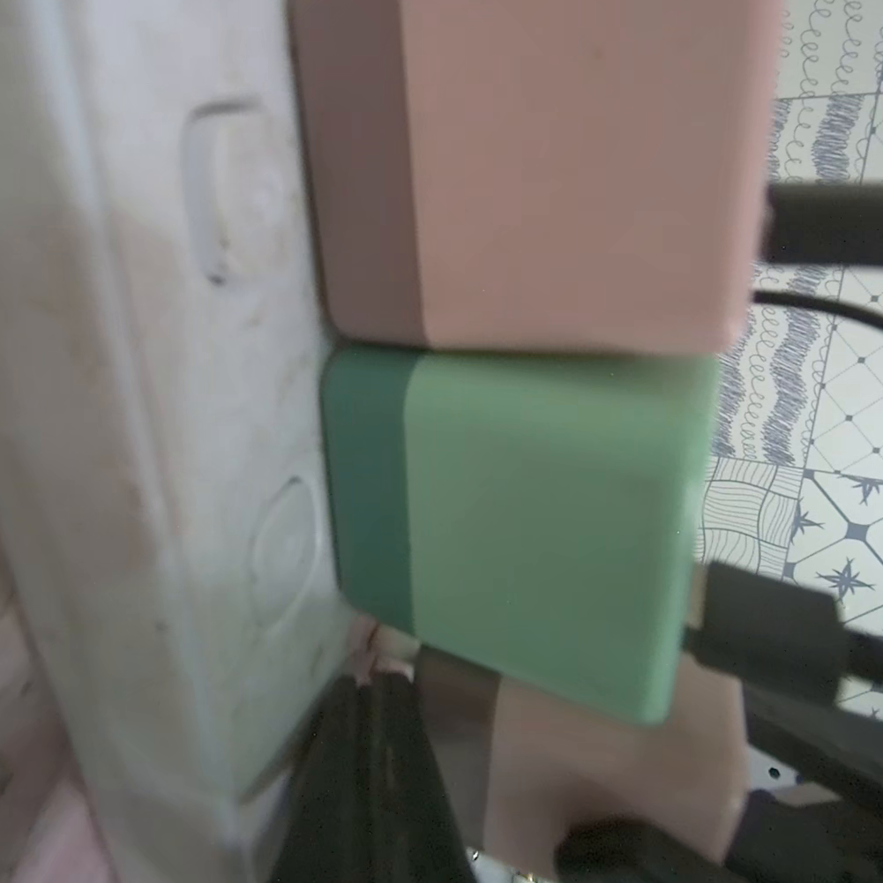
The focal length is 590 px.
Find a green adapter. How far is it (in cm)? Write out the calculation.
Pixel: (524, 518)
Edges: (329, 497), (696, 543)
Size in pixels = √((696 - 329)² + (543 - 497)²) = 370 px
Actual size ≈ 4.5 cm
Distance from the camera = focal length × actual size / size in pixels = 590 × 4.5 / 370 = 7.2 cm
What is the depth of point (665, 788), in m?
0.09
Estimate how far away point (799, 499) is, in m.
0.67
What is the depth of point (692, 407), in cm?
6.1
